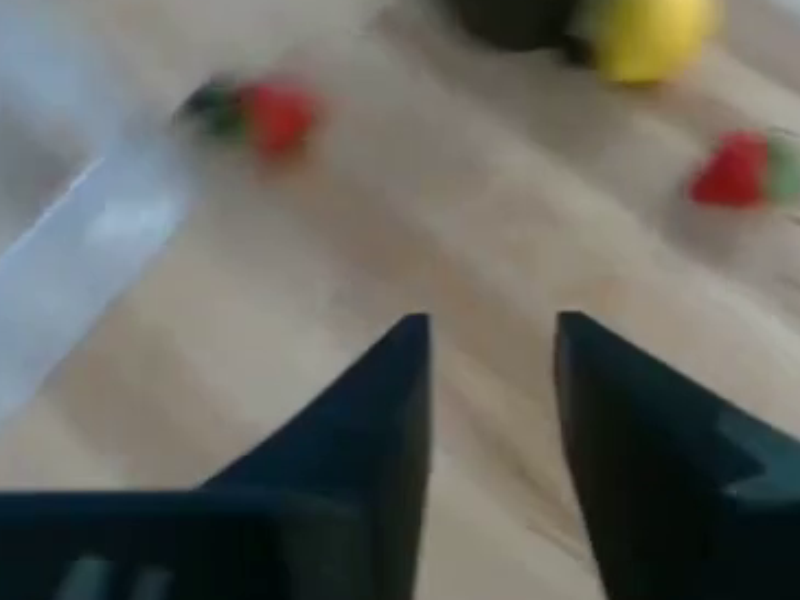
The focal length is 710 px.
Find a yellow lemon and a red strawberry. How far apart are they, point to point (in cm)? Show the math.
Yellow lemon: at (656, 22), depth ~ 28.9 cm
Red strawberry: at (724, 187), depth ~ 28.9 cm
Offset across the image ~ 7.2 cm
Depth offset = 28.9 - 28.9 = 0.0 cm
Total distance = sqrt(offset across the image**2 + depth offset**2) = sqrt(7.2**2 + 0.0**2) = 7.2 cm
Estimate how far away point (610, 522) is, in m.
0.08
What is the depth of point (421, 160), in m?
0.32
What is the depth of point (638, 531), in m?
0.07
